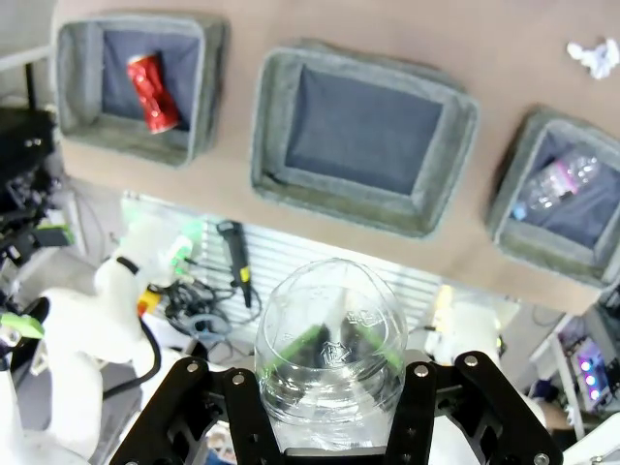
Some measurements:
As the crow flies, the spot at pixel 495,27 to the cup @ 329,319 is 18.8 in.
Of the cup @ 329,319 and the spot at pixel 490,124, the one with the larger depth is the spot at pixel 490,124.
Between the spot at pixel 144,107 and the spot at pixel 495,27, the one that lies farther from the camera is the spot at pixel 144,107.
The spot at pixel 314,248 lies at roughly 32.6 in from the camera.
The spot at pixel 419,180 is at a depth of 20.5 in.
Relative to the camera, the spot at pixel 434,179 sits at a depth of 19.8 in.
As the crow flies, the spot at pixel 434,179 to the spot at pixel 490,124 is 4.8 in.
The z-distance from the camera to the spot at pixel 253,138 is 18.3 in.
